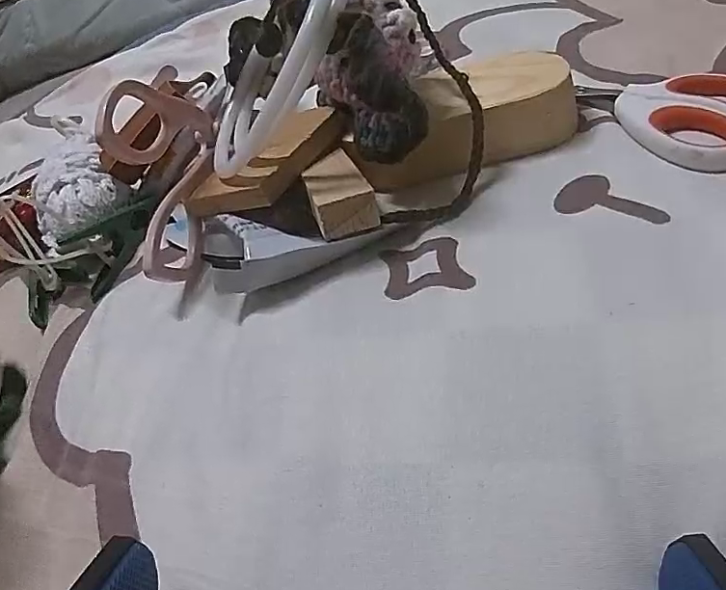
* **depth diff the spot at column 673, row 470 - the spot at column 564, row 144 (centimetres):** -9.8
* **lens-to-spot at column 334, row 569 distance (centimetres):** 10.8
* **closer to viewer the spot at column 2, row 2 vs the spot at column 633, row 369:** spot at column 633, row 369
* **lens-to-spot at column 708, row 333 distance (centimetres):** 11.8
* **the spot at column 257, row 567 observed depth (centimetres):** 11.3
